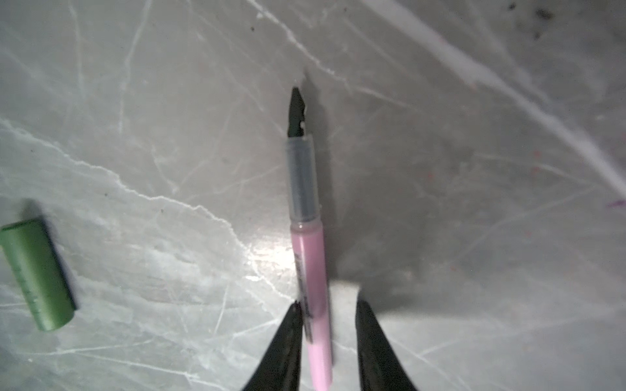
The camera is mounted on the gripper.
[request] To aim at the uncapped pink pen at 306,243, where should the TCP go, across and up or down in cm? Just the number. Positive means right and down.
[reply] (-0.6, -3.7)
